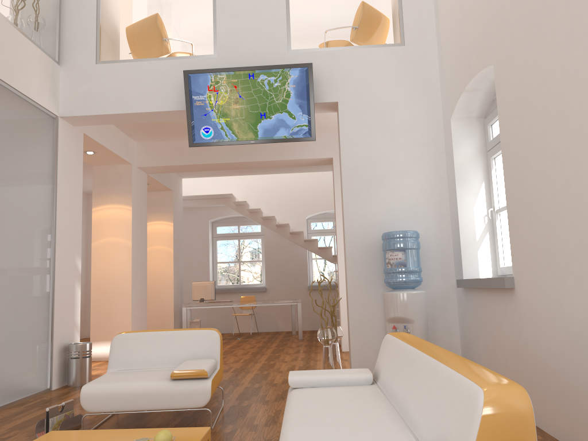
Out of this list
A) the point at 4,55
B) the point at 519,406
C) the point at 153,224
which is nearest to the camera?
the point at 519,406

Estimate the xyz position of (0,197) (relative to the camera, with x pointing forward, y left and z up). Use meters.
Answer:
(4.67, 2.69, 0.21)

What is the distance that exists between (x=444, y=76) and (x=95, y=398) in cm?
444

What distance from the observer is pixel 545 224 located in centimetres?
313

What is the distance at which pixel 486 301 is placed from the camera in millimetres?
4335

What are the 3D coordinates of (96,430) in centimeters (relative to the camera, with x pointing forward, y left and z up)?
(312, 121, -129)

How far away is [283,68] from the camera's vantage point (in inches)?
213

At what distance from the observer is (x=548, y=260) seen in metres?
3.12

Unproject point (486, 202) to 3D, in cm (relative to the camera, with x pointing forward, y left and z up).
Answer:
(508, -192, 18)

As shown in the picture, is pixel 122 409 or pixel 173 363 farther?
pixel 173 363

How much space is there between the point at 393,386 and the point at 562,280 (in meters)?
1.18

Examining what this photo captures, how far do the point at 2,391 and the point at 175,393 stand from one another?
207 centimetres

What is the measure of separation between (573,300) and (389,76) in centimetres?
349

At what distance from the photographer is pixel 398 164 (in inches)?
216

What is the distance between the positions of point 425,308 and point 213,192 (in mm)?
8012

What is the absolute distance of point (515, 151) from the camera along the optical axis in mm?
3558

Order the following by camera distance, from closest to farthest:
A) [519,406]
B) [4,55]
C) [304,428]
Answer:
[519,406] → [304,428] → [4,55]

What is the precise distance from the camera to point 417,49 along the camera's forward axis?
5640 millimetres

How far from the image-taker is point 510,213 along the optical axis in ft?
12.2

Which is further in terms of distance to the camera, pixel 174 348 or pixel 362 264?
pixel 362 264

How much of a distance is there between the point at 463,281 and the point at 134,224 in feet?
17.1

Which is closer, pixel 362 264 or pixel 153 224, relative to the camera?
pixel 362 264

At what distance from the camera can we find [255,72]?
5.44m
